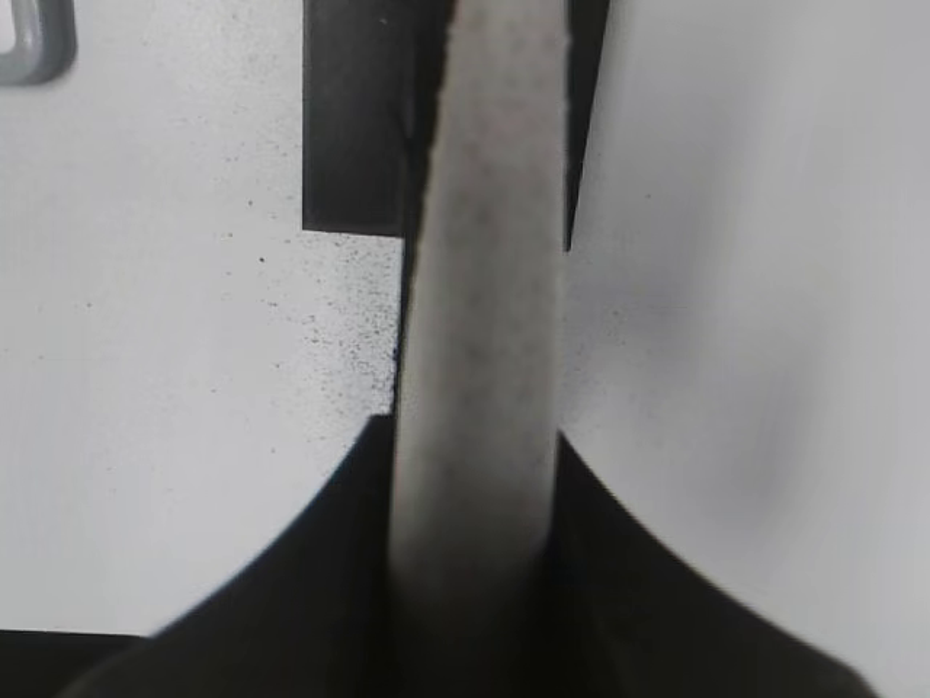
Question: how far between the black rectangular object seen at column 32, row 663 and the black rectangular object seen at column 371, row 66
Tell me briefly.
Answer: About 24.8cm, straight-line.

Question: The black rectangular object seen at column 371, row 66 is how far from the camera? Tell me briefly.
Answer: Depth: 19.0cm.

